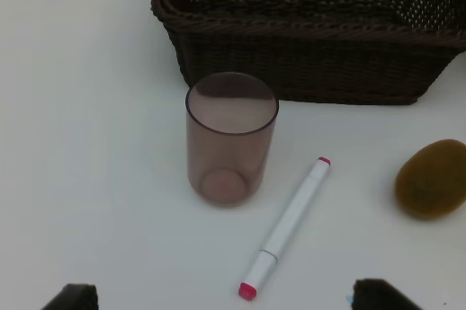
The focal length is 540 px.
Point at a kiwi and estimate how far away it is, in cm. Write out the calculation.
Pixel: (438, 178)
Edges: (413, 155), (462, 204)
Span in pixels = sqrt((462 - 413)^2 + (204 - 155)^2) = 69 px
Actual span ≈ 5.6 cm
Distance = focal length * actual span / span in pixels = 540 * 5.6 / 69 = 43.8 cm
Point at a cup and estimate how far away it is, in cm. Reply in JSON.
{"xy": [229, 138], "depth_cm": 39.6}
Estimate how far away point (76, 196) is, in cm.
47.7
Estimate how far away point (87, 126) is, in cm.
53.3
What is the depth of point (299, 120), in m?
0.555
